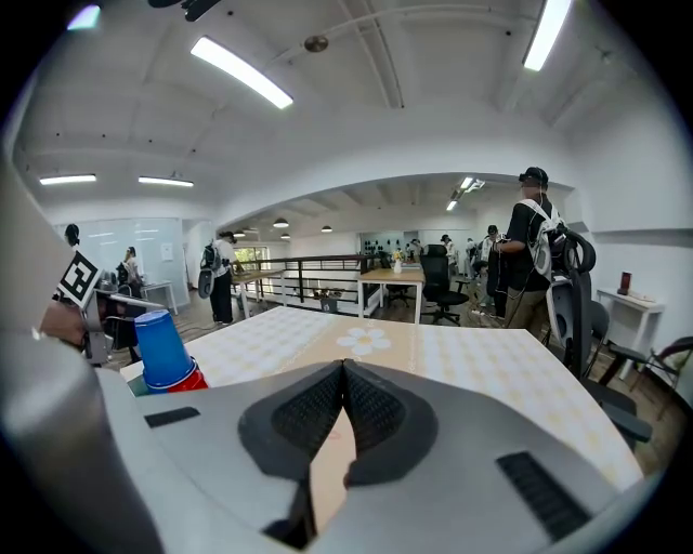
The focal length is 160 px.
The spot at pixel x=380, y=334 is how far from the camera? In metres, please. 0.55 m.
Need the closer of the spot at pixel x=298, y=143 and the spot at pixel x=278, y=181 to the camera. The spot at pixel x=298, y=143.
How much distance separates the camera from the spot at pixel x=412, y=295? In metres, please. 3.06 m.
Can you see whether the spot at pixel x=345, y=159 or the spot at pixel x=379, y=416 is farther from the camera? The spot at pixel x=345, y=159.
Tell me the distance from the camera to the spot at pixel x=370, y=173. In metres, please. 2.09 m.
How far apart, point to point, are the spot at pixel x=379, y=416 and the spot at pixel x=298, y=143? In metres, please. 3.45 m.
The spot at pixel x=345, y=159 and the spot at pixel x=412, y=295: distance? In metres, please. 2.66 m.
